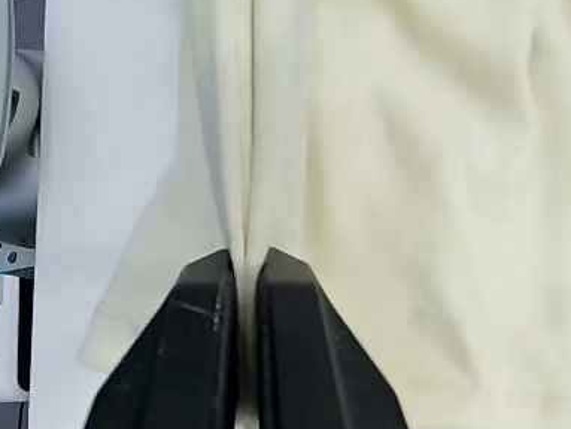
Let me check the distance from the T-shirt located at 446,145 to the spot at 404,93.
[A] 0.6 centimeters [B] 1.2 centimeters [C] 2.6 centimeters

[C]

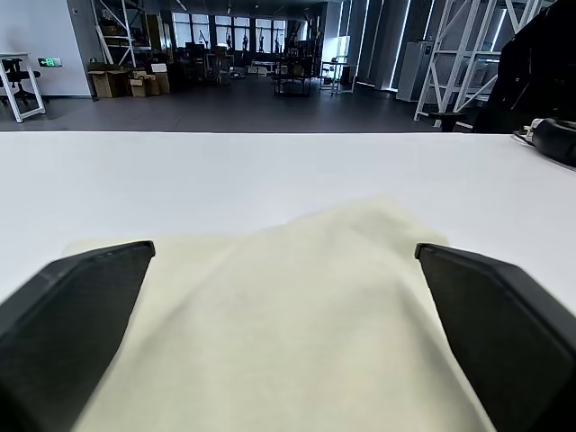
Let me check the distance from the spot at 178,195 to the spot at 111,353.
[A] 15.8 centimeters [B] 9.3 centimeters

[A]

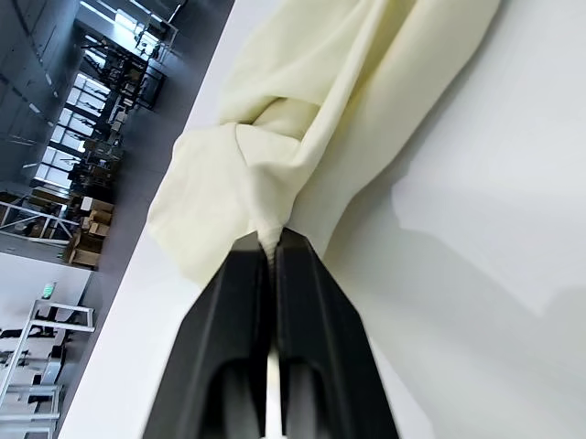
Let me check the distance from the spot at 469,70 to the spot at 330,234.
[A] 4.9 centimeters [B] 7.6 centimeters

[B]

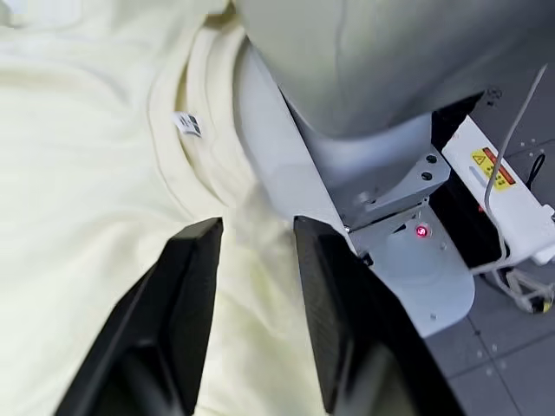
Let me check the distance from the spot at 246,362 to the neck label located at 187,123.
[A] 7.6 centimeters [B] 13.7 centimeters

[B]

